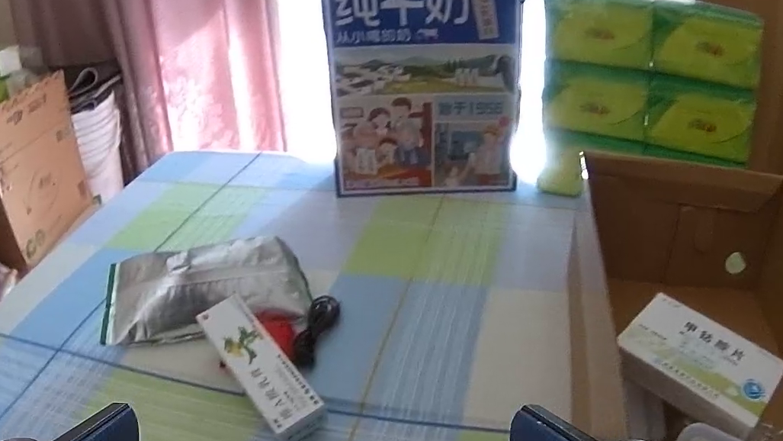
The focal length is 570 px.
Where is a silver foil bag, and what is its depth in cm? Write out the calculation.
Pixel: (158, 293)
Endpoints: (106, 306), (304, 275)
Size in pixels = √((304 - 106)² + (306 - 275)²) = 200 px
True size ≈ 18.6 cm
Distance from the camera = focal length × true size / size in pixels = 570 × 18.6 / 200 = 53.0 cm
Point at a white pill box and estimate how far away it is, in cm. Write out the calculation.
Pixel: (290, 407)
Endpoints: (240, 383), (282, 353)
Size in pixels = √((282 - 240)² + (383 - 353)²) = 52 px
True size ≈ 3.7 cm
Distance from the camera = focal length × true size / size in pixels = 570 × 3.7 / 52 = 40.6 cm
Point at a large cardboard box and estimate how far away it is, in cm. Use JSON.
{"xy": [667, 228], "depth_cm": 45.8}
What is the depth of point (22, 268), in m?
1.233
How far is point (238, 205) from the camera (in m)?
0.706
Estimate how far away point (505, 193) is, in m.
0.675
